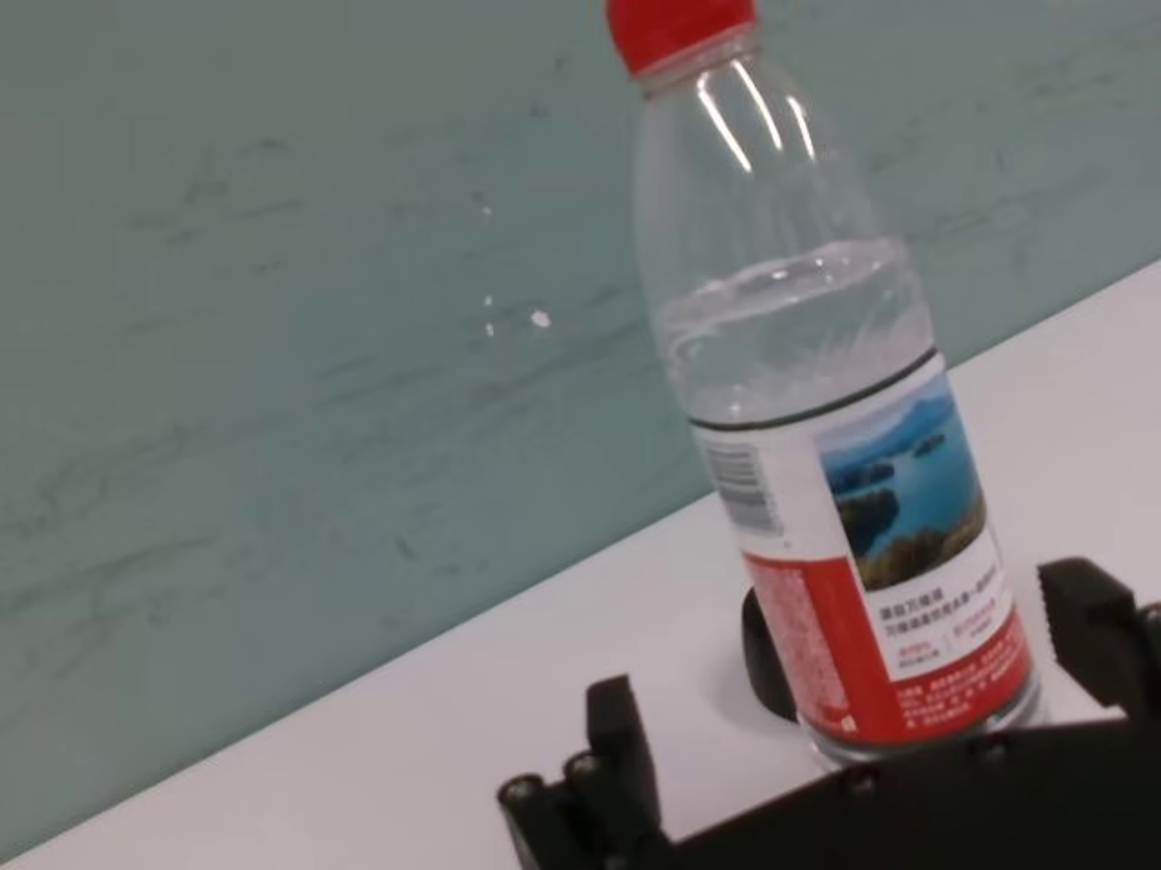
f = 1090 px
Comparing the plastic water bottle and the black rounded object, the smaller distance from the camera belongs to the plastic water bottle.
